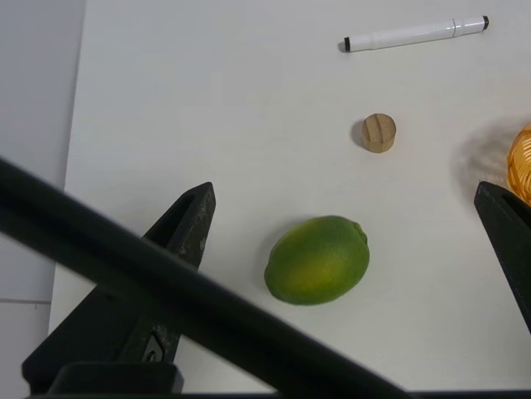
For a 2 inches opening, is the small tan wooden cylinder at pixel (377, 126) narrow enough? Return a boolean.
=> true
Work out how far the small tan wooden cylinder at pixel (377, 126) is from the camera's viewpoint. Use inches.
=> 13.0
